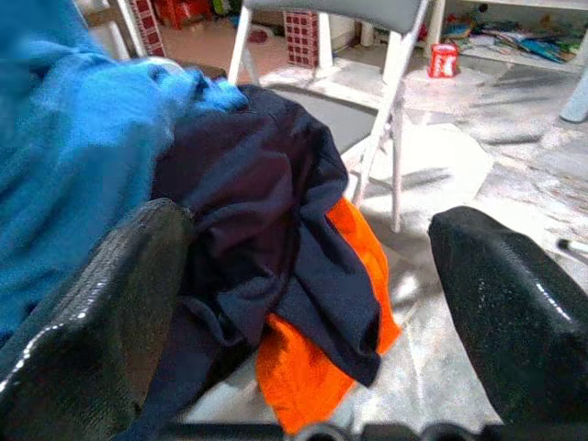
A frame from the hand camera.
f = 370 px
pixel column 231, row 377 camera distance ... 21.5 cm
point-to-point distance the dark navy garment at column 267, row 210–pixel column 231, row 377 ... 9.9 cm
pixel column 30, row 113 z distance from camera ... 18.1 cm
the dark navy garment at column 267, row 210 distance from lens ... 22.3 cm
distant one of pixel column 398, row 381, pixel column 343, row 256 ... pixel column 398, row 381
